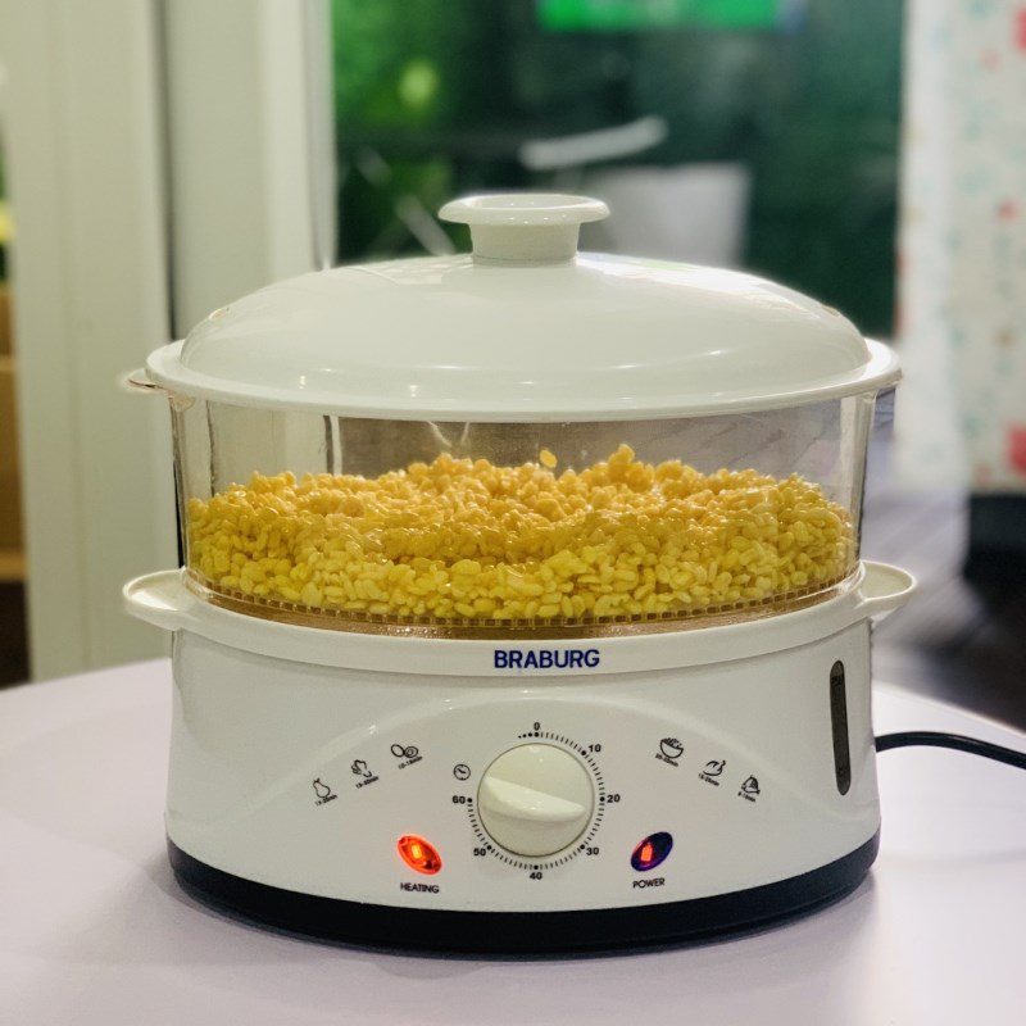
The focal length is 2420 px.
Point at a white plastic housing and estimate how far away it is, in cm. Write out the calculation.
Location: (485, 718)
Opposite edges: (172, 775), (875, 775)
Size in pixels = 875 − 172 = 703 px
True size ≈ 27.3 cm
Depth = focal length × true size / size in pixels = 2420 × 27.3 / 703 = 94.0 cm
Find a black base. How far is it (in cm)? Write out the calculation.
Location: (522, 926)
Opposite edges: (194, 895), (861, 880)
Size in pixels = √((861 − 194)² + (895 − 880)²) = 667 px
True size ≈ 26.1 cm
Depth = focal length × true size / size in pixels = 2420 × 26.1 / 667 = 94.7 cm
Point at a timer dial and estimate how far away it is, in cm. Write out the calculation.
Location: (535, 799)
Opposite edges: (479, 815), (591, 785)
Size in pixels = √((591 − 479)² + (815 − 785)²) = 116 px
True size ≈ 4.4 cm
Depth = focal length × true size / size in pixels = 2420 × 4.4 / 116 = 91.8 cm
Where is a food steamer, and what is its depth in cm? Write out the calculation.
Location: (522, 598)
Opposite edges: (176, 668), (856, 527)
Size in pixels = √((856 − 176)² + (668 − 527)²) = 694 px
True size ≈ 27.2 cm
Depth = focal length × true size / size in pixels = 2420 × 27.2 / 694 = 94.8 cm
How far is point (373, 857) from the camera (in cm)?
93.6
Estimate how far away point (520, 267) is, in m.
0.99
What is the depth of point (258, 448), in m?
1.00
